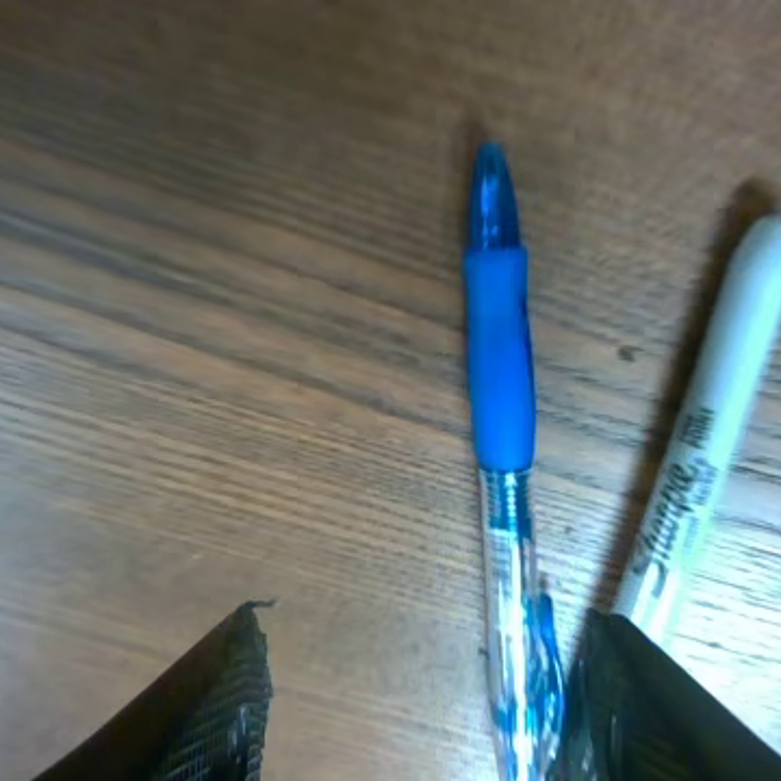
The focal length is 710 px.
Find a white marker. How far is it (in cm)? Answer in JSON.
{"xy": [766, 263], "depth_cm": 11.9}
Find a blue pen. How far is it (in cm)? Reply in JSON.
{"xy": [526, 669], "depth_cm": 15.2}
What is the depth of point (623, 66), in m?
0.119
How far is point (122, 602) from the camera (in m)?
0.159
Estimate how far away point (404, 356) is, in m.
0.137
